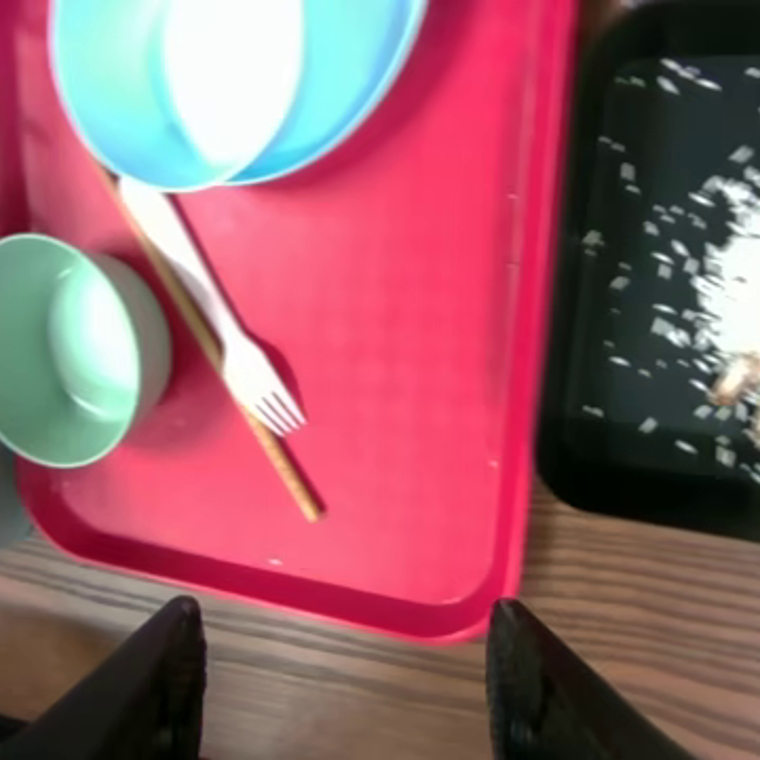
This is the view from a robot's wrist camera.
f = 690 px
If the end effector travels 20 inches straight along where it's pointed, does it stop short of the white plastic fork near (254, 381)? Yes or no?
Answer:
no
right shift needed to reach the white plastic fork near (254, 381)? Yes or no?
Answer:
no
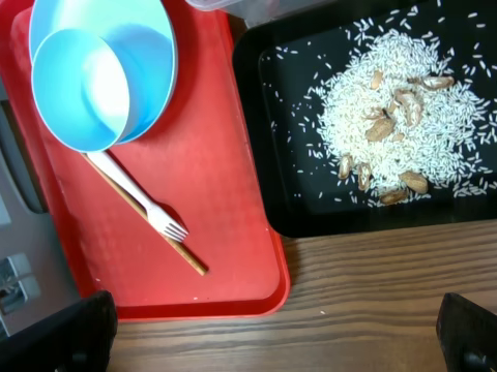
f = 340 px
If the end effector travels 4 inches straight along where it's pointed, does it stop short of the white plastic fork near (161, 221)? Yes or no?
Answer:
yes
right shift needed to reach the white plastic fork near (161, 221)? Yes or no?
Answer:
no
